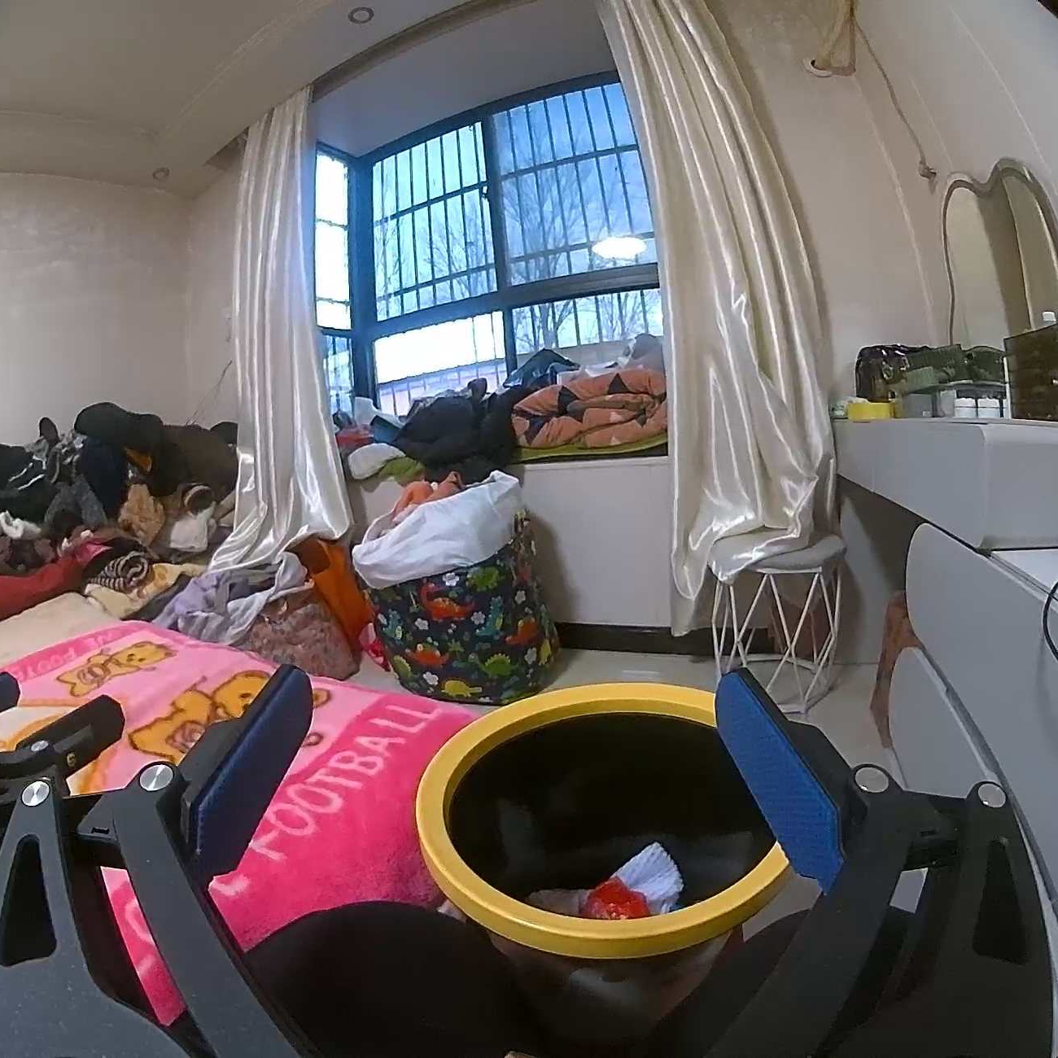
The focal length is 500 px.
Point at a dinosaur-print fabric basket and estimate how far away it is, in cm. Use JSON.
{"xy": [469, 637], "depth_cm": 130.5}
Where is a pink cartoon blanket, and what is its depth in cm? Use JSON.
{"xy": [334, 839], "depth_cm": 29.1}
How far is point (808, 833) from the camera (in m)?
0.065
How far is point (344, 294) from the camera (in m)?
2.580
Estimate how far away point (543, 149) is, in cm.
203.6
